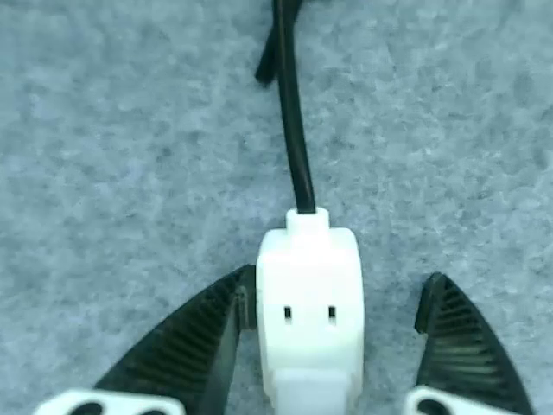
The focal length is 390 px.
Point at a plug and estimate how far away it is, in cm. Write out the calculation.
Position in the image: (309, 278)
Edge pixels: (257, 311), (364, 311)
Apparent size = 364 - 257 = 107 px
Actual size: about 3.0 cm
Distance from the camera = focal length * actual size / apparent size = 390 * 3.0 / 107 = 10.9 cm
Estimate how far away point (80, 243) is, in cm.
14.4
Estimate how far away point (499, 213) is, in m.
0.127
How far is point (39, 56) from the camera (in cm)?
12.4
